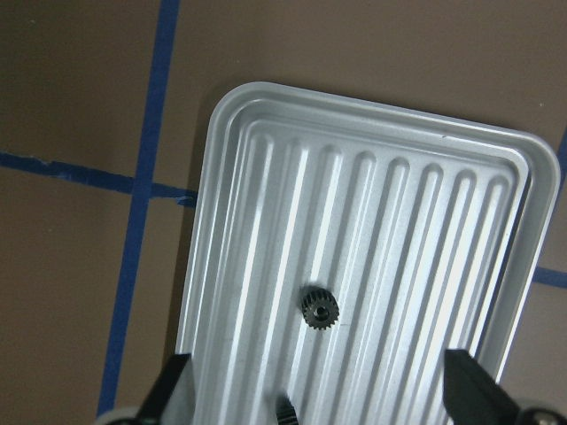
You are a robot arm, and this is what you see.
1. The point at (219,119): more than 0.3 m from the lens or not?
no
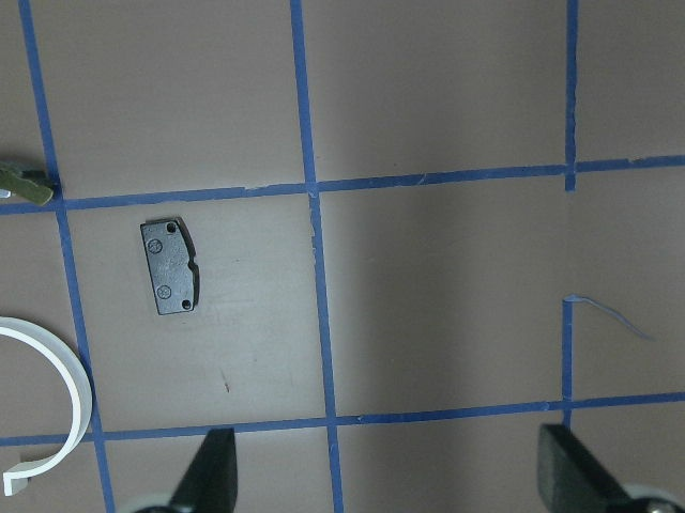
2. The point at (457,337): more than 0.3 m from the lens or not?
yes
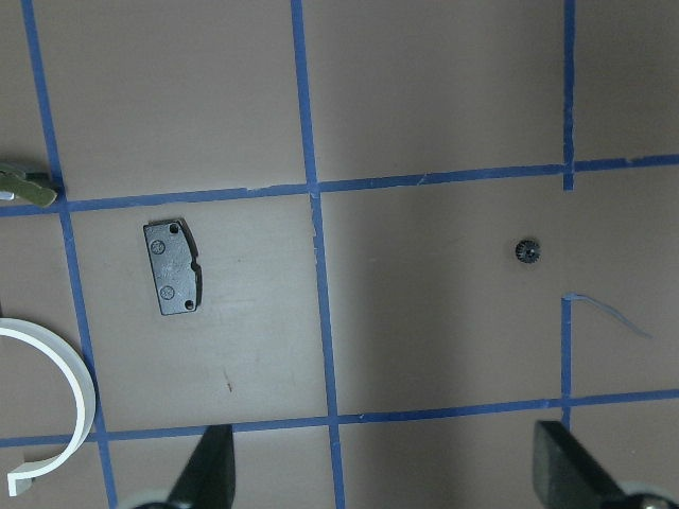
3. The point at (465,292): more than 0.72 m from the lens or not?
no
